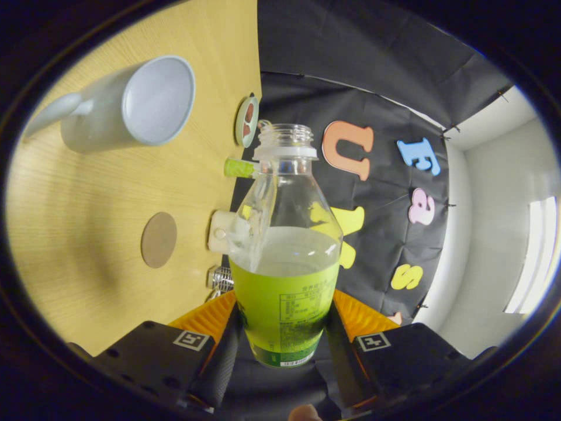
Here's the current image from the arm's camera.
Which has more distance from the camera: the surface at (423,303) or the green label at pixel (286,308)? Write 'not visible' for anything that's not in the picture.

the surface at (423,303)

Estimate the real-world distance between the surface at (378,97) and the surface at (283,178). Spell it out.

one hundred twenty-two centimetres

what depth is the surface at (352,224) at
Spell it out.

eighty-six centimetres

Where in the image can you see a round brown coaster? Write 'not visible' for anything that's not in the picture.

(159,240)

